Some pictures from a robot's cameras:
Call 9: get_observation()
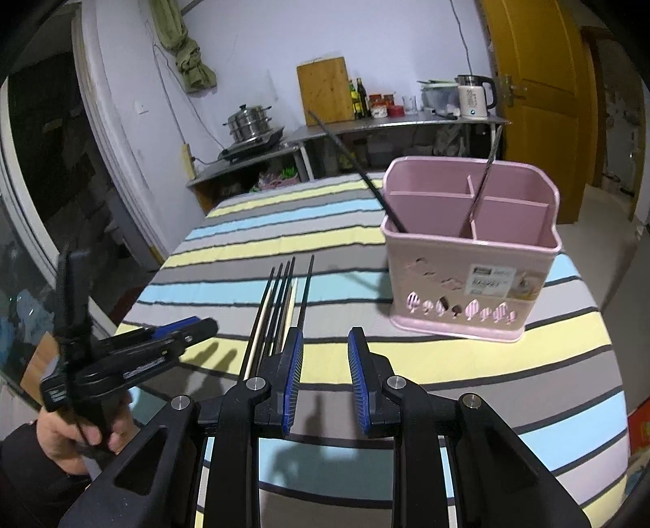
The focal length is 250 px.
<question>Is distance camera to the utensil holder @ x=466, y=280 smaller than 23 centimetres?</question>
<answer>yes</answer>
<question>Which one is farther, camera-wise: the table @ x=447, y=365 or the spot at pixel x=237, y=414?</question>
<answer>table @ x=447, y=365</answer>
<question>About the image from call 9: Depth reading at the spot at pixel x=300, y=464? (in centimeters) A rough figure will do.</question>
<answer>16</answer>
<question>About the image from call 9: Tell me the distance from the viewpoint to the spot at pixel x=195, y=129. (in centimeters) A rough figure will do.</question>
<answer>130</answer>
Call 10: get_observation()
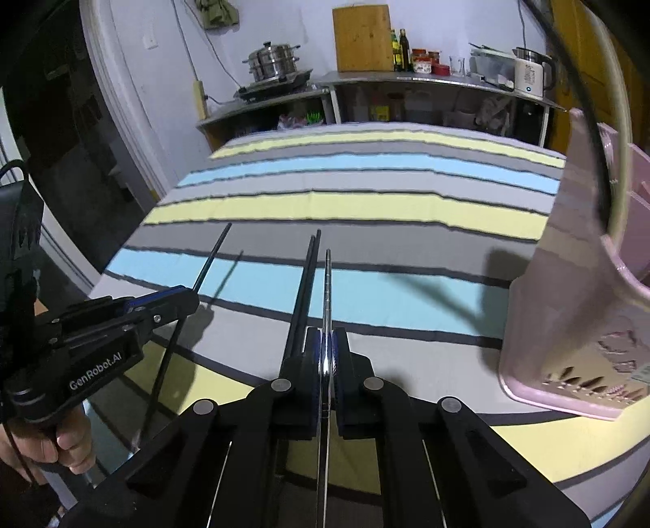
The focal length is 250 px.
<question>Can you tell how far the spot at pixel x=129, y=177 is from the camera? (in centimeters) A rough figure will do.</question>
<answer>143</answer>
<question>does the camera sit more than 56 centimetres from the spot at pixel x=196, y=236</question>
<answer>no</answer>
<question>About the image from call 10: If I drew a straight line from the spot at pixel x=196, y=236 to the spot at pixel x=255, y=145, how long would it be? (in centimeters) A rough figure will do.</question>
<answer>27</answer>
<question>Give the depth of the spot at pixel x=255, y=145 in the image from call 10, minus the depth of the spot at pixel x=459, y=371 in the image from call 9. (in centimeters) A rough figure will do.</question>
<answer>25</answer>
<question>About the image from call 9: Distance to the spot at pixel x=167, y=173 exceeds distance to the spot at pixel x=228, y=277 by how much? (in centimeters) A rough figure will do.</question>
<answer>76</answer>
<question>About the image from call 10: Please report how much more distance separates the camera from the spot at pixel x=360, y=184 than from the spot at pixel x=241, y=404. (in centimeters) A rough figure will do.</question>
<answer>20</answer>
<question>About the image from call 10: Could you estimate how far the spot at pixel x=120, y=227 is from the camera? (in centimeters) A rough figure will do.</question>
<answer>198</answer>
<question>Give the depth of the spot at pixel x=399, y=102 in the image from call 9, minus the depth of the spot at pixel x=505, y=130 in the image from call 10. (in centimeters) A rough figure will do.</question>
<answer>29</answer>
